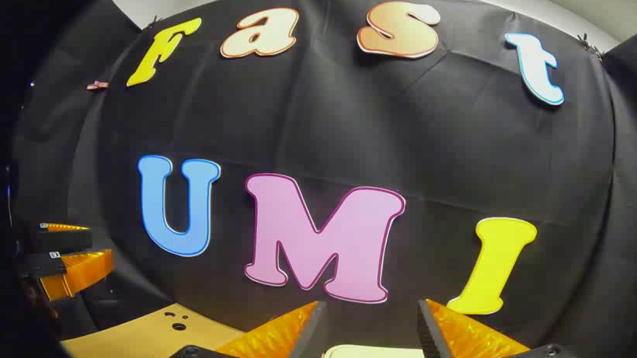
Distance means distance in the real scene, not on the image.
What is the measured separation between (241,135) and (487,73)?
1.924 ft

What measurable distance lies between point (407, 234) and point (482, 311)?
0.316 m

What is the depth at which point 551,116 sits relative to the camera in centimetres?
38.5

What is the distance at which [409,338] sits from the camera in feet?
1.590

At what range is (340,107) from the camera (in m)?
0.504

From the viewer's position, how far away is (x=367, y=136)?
1.606 feet

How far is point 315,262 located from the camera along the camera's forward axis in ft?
1.694

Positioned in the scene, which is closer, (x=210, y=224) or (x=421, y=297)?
(x=421, y=297)

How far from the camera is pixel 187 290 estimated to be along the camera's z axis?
644 mm

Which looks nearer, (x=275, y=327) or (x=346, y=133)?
(x=275, y=327)

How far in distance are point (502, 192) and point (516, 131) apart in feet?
0.531

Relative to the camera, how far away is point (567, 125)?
37.1 centimetres

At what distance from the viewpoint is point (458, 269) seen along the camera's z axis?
0.445 m

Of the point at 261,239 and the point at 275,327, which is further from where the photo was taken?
the point at 261,239

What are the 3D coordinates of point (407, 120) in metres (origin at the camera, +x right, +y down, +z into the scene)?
(0.174, -0.137, 0.472)

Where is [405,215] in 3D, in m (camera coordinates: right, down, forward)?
(0.170, 0.082, 0.469)

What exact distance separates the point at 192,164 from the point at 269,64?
32.8 cm
